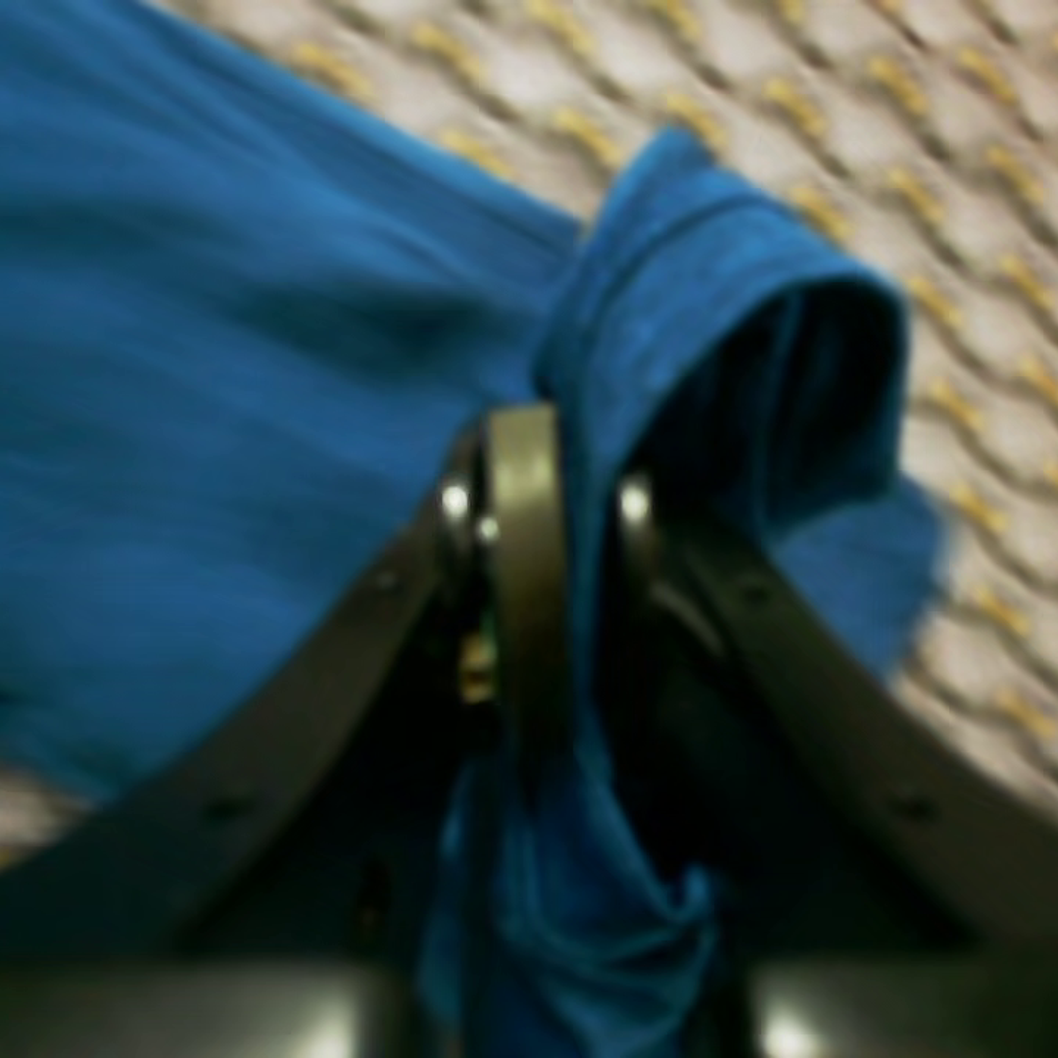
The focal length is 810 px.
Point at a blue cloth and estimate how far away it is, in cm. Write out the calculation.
Pixel: (85, 318)
Endpoints: (64, 785), (446, 158)
Apparent span = √((446 - 64)² + (785 - 158)²) = 734 px
True span ≈ 16.8 cm
Distance = focal length × true span / apparent span = 810 × 16.8 / 734 = 18.5 cm
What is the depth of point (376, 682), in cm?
7.1
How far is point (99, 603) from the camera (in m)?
0.180
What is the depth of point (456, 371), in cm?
19.4
